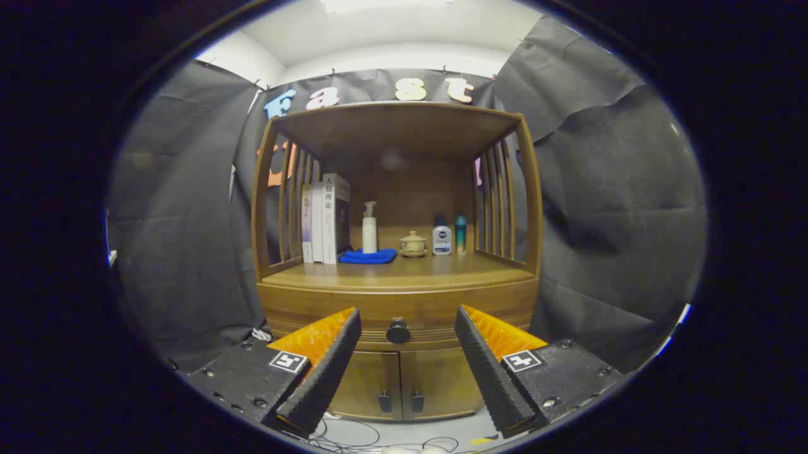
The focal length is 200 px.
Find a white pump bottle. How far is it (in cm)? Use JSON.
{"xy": [368, 221], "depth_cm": 61.9}
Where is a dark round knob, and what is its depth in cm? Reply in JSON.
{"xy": [396, 331], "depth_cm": 27.9}
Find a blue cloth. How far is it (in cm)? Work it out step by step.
Location: (351, 257)
Endpoints: (340, 257), (395, 256)
Apparent size = √((395 - 340)² + (257 - 256)²) = 55 px
True size ≈ 14.9 cm
Distance = focal length · true size / apparent size = 200 · 14.9 / 55 = 54.2 cm
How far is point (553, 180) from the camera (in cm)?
72.9
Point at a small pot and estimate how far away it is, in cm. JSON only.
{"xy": [413, 243], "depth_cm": 60.1}
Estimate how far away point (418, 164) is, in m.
0.674
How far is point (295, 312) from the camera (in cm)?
29.8
